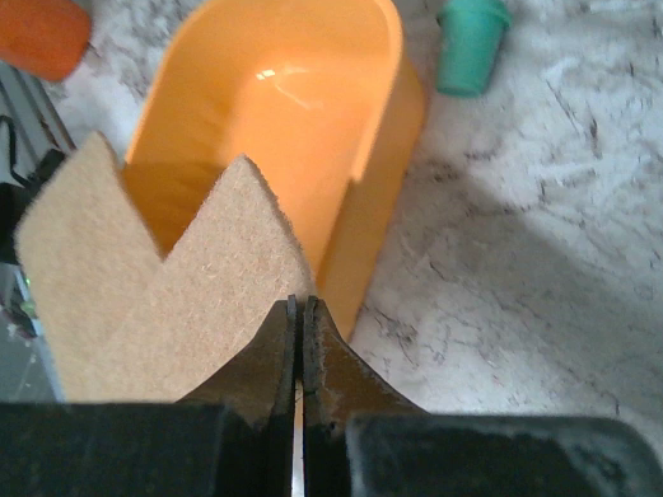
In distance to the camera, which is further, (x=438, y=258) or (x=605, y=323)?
(x=438, y=258)

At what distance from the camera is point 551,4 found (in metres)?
0.255

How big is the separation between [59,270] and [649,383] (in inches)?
11.77

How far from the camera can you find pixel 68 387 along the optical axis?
25.3 centimetres

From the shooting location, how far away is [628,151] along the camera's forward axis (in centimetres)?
22.3

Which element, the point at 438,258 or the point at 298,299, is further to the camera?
the point at 438,258

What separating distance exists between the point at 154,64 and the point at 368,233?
0.941 ft

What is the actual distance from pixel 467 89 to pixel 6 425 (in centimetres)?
24.9

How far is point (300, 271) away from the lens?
0.158 m

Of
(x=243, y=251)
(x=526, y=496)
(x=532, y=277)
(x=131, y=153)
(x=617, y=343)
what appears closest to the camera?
(x=526, y=496)

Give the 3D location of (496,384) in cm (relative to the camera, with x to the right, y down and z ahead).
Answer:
(7.5, 6.2, 22.9)

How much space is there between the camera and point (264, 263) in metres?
0.172

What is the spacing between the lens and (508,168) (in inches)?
9.76

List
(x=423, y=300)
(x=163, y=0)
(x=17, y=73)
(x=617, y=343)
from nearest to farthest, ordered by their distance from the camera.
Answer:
(x=617, y=343) < (x=423, y=300) < (x=163, y=0) < (x=17, y=73)

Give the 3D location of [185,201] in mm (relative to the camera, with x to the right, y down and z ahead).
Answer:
(-97, -31, 327)

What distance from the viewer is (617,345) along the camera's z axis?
209 millimetres

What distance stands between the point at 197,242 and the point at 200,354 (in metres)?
0.047

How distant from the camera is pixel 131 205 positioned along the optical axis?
0.268 m

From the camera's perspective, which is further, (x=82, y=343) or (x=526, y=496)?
(x=82, y=343)

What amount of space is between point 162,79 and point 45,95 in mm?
286

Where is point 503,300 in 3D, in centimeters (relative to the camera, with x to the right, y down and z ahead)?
(8.0, 2.4, 23.5)

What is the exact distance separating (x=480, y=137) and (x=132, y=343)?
19.6cm

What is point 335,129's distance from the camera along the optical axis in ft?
0.990
